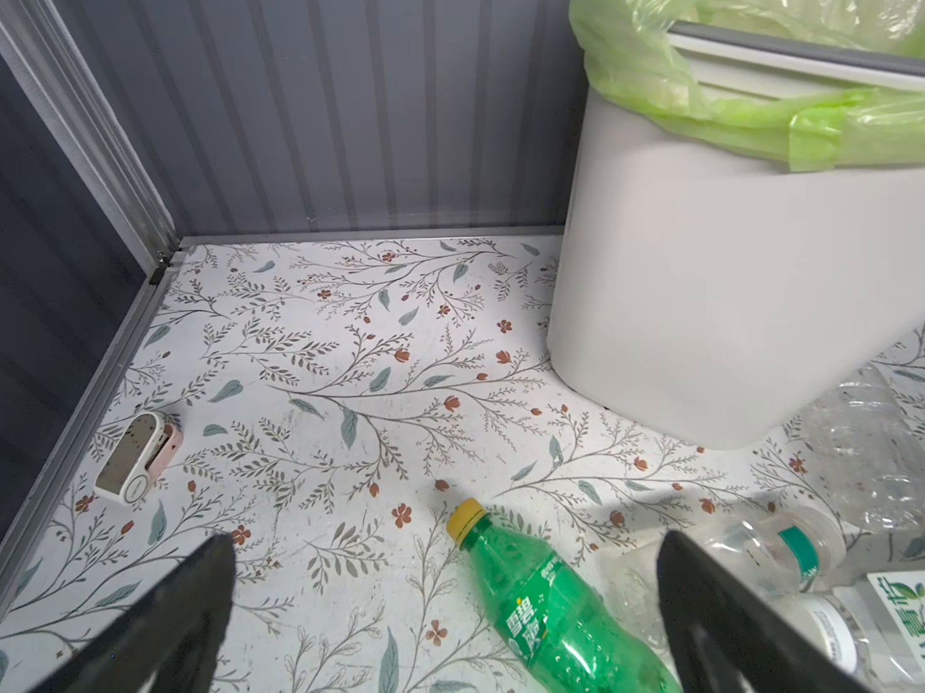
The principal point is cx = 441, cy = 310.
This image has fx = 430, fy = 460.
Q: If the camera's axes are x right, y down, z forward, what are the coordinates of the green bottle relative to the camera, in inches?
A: (2.4, 6.6, 10.0)
